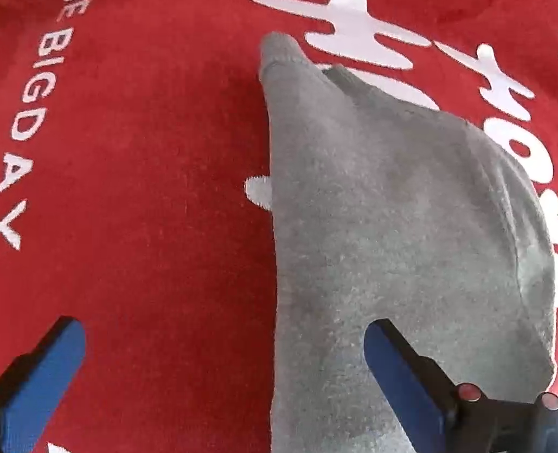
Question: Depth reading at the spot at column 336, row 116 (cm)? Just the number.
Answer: 18

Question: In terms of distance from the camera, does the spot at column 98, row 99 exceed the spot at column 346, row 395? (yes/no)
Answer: yes

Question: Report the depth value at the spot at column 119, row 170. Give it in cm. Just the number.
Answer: 19

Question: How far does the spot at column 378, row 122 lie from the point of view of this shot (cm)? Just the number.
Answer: 20

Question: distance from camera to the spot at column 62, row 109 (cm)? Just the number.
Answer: 19

